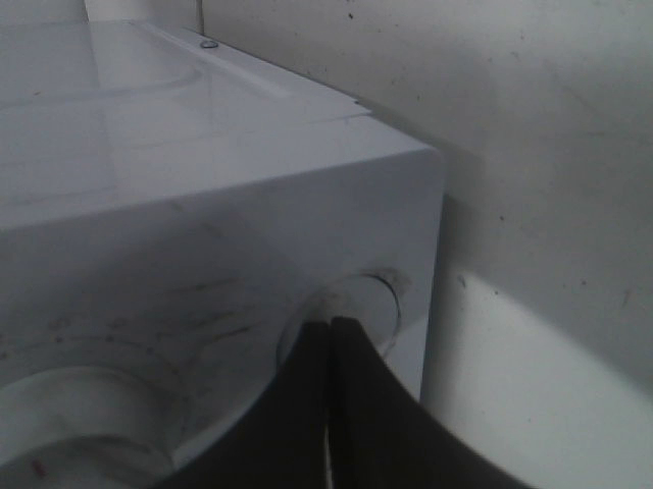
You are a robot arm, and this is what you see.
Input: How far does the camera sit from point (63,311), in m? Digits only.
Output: 0.089
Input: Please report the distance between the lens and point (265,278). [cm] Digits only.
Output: 10.8
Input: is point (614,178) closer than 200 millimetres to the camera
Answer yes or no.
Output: yes
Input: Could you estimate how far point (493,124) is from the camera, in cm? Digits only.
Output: 13.0
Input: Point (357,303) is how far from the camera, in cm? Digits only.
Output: 12.4
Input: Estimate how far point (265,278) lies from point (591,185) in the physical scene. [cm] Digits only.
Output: 7.2
